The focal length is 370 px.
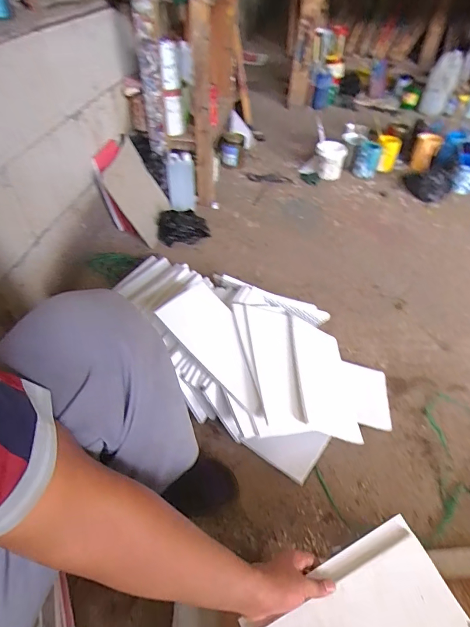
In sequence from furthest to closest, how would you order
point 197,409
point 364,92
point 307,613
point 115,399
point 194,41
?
point 364,92
point 194,41
point 197,409
point 307,613
point 115,399

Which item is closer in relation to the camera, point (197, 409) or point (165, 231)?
point (197, 409)

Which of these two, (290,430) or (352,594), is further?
(290,430)

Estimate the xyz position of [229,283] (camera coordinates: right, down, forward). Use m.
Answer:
(-0.014, -0.076, 0.933)

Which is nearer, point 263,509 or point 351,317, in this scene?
point 263,509

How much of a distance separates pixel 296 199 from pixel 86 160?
78.0cm

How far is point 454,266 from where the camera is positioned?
3.961ft

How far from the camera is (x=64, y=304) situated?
367 millimetres

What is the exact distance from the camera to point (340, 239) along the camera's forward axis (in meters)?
1.311

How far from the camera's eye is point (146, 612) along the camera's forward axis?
60.0 cm

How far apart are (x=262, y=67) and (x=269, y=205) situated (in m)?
1.531

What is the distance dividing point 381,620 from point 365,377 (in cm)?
50.8

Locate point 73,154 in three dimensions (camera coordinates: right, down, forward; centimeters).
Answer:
(-45.4, -44.7, 103.2)

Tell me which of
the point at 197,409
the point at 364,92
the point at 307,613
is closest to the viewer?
the point at 307,613

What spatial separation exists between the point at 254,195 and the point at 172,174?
337 millimetres

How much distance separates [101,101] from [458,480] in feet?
4.419

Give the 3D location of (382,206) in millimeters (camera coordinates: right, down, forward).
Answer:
(589, -426, 1460)

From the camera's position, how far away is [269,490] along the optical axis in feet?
2.464

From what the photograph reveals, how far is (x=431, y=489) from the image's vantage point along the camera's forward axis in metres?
0.763

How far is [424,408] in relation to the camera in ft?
2.852

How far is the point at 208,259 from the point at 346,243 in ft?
1.610

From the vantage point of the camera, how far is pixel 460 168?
58.63 inches

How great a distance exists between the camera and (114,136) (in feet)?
3.956
